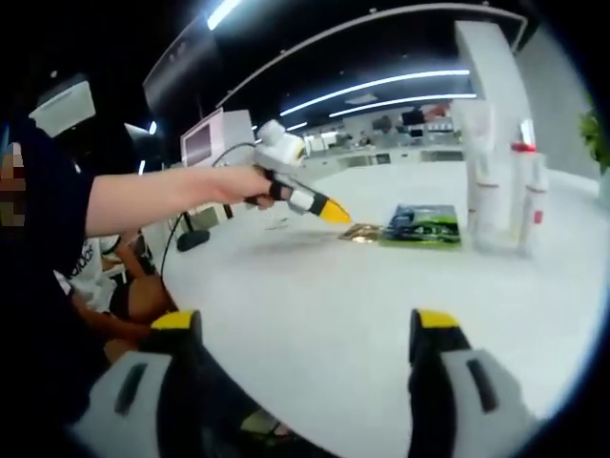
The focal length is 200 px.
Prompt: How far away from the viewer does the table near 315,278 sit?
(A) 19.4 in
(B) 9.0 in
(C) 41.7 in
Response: B

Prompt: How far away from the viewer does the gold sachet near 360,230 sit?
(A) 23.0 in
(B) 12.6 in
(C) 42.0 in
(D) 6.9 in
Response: B

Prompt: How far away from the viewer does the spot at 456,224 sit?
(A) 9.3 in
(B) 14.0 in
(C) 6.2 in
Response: A

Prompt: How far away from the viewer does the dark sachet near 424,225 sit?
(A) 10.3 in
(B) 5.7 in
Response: A

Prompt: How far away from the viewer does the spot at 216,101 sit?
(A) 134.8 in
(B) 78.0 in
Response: A

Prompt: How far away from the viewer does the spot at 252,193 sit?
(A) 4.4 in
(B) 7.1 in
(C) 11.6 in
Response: C

